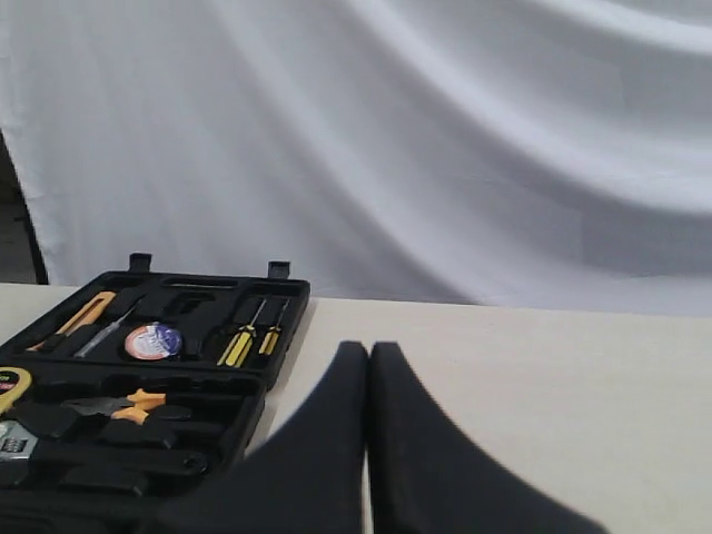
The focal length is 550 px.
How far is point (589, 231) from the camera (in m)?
1.019
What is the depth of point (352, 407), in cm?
8.7
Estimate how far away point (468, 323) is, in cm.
66.4
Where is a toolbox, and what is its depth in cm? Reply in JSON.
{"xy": [285, 333], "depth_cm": 58.9}
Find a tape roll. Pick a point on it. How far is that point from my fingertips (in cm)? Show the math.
Where the fingertips would meet: pixel (362, 399), depth ≈ 12.0 cm
Tape roll: pixel (154, 339), depth ≈ 54.8 cm
Ahead = object depth − fingertip depth = 54.8 − 12.0 = 42.8 cm
Right of the fingertips ≈ -20.2 cm
Down from the fingertips ≈ 6.0 cm
Straight-line distance = √(ahead² + right² + down²) = √(42.8² + (-20.2)² + 6.0²) = 47.7 cm
